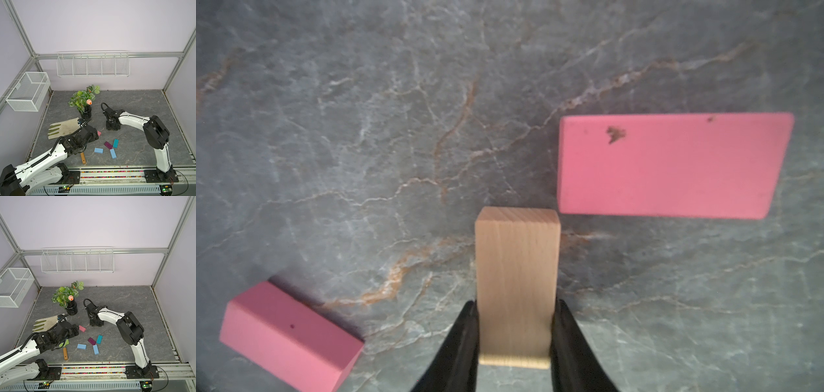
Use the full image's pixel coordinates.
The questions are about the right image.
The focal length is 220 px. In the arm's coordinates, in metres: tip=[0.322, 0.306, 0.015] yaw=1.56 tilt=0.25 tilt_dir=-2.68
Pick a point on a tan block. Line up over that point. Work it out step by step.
Tan block: at (517, 257)
Spot straight below the gripper: (511, 317)
Error right in the picture ~ 0.003 m
Error up in the picture ~ 0.033 m
Picture right, in the arm's axes = (cos(yaw), sin(yaw)) = (cos(1.56), sin(1.56)) = (0.011, 1.000)
Picture up, in the arm's axes = (-sin(yaw), cos(yaw)) = (-1.000, 0.011)
Move = error right * picture right + error up * picture up = 0.003 * (0.011, 1.000) + 0.033 * (-1.000, 0.011) = (-0.033, 0.003) m
Goal = tip + move = (0.322, 0.306) + (-0.033, 0.003) = (0.289, 0.309) m
Length of the move = sqrt((-0.033)**2 + 0.003**2) = 0.033 m
Lined up already (within 0.02 m)? 0.033 >= 0.02, so no
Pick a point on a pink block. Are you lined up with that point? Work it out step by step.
Pink block: at (672, 166)
Spot straight below the gripper: (511, 317)
Error right in the picture ~ 0.048 m
Error up in the picture ~ 0.064 m
Picture right, in the arm's axes = (cos(yaw), sin(yaw)) = (cos(1.56), sin(1.56)) = (0.011, 1.000)
Picture up, in the arm's axes = (-sin(yaw), cos(yaw)) = (-1.000, 0.011)
Move = error right * picture right + error up * picture up = 0.048 * (0.011, 1.000) + 0.064 * (-1.000, 0.011) = (-0.063, 0.049) m
Goal = tip + move = (0.322, 0.306) + (-0.063, 0.049) = (0.259, 0.355) m
Length of the move = sqrt((-0.063)**2 + 0.049**2) = 0.080 m
Lined up (within 0.02 m)? 0.080 >= 0.02, so no
